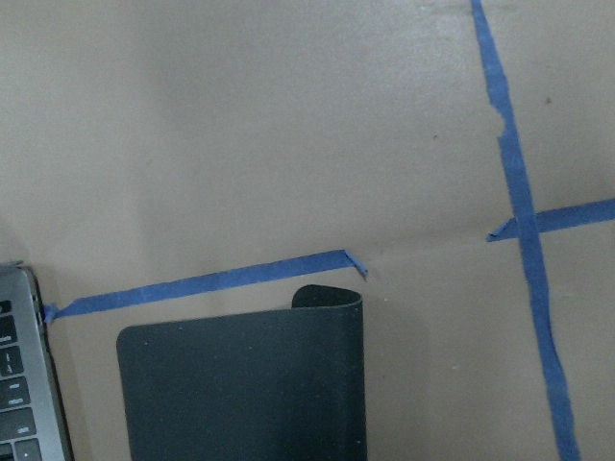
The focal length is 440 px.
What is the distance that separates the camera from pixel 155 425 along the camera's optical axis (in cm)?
25.3

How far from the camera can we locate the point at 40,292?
27.0 centimetres

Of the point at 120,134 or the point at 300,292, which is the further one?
the point at 120,134

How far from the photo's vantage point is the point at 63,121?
0.268 metres

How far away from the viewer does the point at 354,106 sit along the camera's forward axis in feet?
0.770

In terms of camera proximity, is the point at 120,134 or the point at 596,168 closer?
the point at 596,168

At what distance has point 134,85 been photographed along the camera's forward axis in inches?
10.22

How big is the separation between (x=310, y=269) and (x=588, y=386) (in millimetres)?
147

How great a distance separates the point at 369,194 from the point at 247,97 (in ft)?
0.284

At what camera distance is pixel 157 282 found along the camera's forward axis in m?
0.257

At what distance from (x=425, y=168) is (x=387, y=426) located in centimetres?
13.6

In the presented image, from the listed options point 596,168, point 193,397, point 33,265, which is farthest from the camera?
point 33,265

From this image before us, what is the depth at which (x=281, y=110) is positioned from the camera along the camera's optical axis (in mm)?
243

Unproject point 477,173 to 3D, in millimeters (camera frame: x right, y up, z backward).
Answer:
(84, 28, -223)

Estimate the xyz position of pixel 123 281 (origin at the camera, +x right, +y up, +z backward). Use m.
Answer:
(-0.109, -0.031, -0.260)

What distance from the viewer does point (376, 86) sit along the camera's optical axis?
0.233 metres

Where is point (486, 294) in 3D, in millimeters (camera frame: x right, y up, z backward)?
(89, -33, -222)

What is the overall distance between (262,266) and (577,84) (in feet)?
0.596

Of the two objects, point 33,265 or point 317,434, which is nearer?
point 317,434

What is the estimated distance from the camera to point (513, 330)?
0.220 metres

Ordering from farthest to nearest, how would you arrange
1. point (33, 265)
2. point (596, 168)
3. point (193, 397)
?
1. point (33, 265)
2. point (193, 397)
3. point (596, 168)

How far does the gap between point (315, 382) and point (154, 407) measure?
0.099m

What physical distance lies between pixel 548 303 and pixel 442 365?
6.0cm
